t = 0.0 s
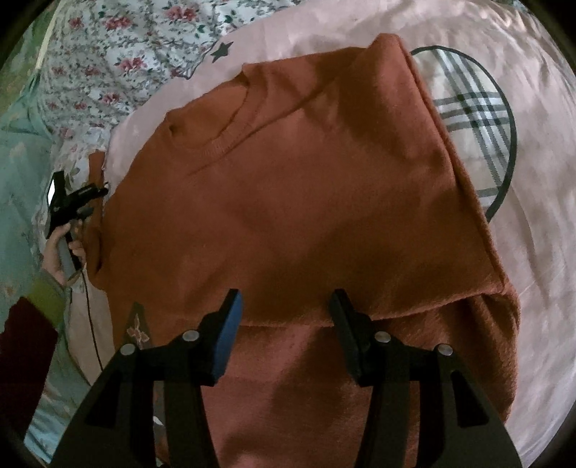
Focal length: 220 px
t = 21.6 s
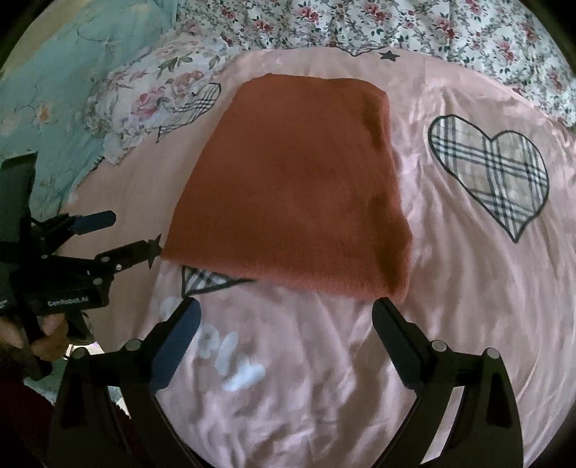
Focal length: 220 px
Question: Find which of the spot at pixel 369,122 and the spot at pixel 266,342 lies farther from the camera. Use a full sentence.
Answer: Ranking the spot at pixel 369,122 and the spot at pixel 266,342 by depth, the farther comes out as the spot at pixel 369,122.

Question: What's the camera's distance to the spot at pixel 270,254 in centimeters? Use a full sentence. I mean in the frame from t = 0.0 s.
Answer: From the lens, the spot at pixel 270,254 is about 15.9cm away.

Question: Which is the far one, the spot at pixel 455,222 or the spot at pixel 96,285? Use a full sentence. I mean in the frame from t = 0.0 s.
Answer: Looking at the spot at pixel 455,222 and the spot at pixel 96,285, the one further back is the spot at pixel 96,285.

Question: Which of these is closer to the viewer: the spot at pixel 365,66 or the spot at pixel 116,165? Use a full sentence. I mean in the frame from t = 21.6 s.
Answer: In the depth comparison of the spot at pixel 365,66 and the spot at pixel 116,165, the closer one is the spot at pixel 365,66.

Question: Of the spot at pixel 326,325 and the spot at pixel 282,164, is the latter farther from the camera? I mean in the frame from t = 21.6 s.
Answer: Yes

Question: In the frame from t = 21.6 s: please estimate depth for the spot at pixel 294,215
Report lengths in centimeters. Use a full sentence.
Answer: The spot at pixel 294,215 has a depth from the camera of 18.6cm.

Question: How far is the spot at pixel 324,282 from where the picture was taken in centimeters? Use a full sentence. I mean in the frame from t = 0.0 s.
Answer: The spot at pixel 324,282 appears at a camera distance of 13.3cm.

